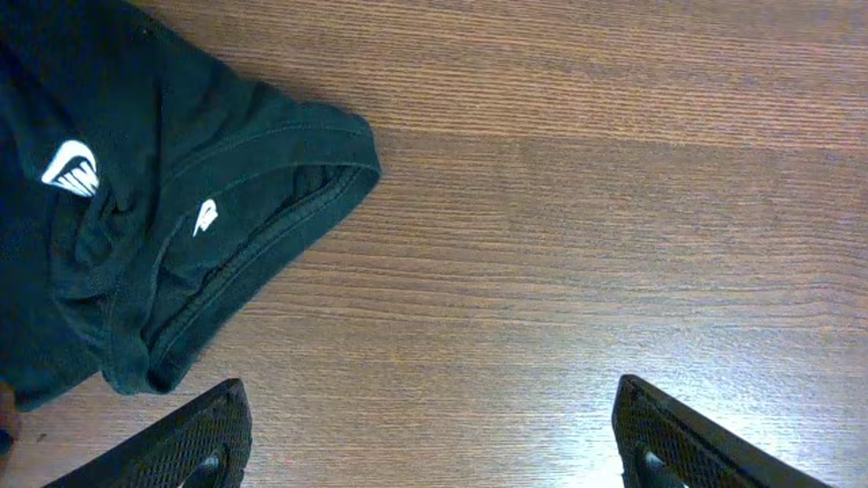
Relative move from jaws to the black garment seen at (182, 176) (metres)? Digits only. Count right and down and forward as positive.

[-0.116, -0.011, 0.124]

